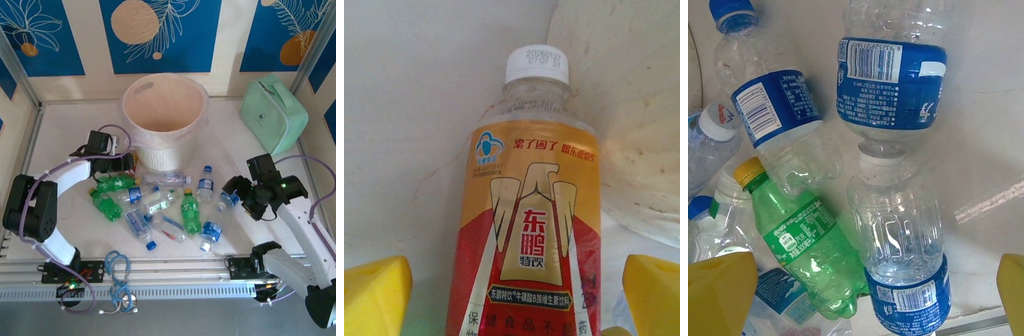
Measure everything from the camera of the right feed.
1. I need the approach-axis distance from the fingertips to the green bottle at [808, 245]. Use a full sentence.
Moving straight along its axis, the tool tip reaches the level of the green bottle at [808, 245] after 10.1 centimeters.
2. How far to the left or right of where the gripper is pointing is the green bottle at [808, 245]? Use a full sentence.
To be in line with the green bottle at [808, 245], the fingertips should slide 5.5 centimeters to the left.
